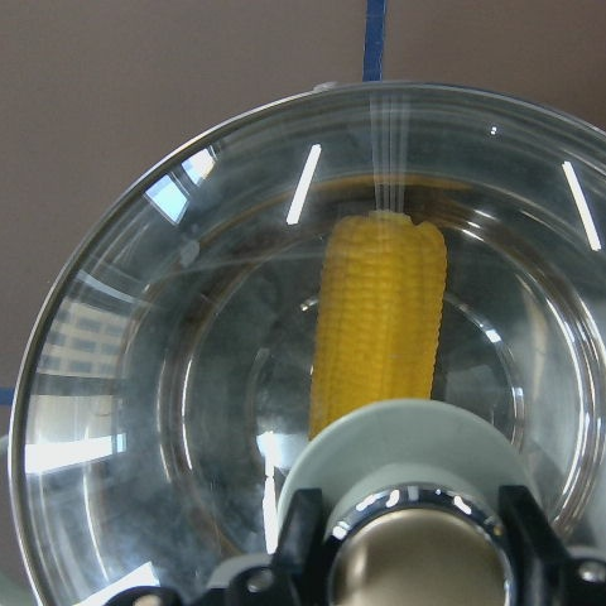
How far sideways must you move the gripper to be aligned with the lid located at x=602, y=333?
right 86 mm
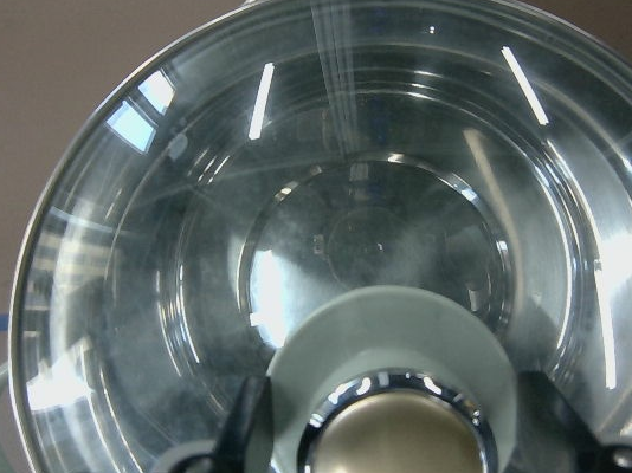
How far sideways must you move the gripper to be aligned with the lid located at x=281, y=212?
left 47 mm
